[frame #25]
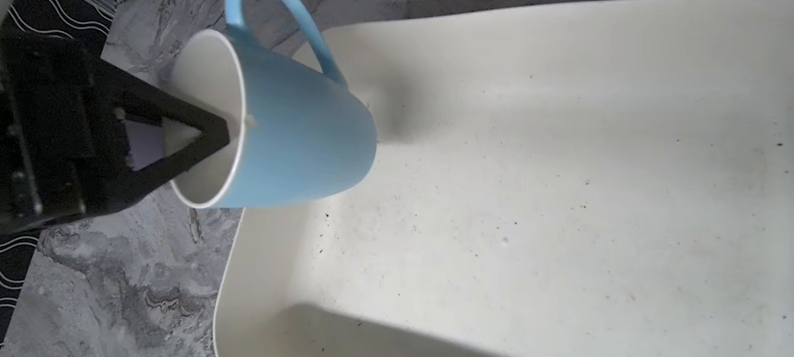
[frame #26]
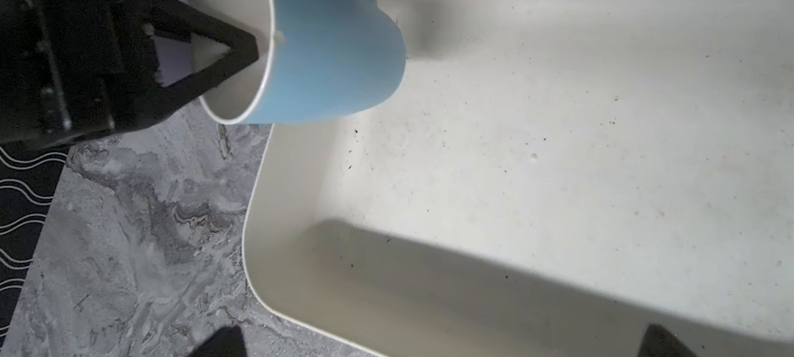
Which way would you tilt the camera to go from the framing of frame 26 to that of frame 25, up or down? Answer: Up.
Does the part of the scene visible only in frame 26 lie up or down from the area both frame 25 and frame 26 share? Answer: Down.
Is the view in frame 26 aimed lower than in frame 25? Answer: Yes.
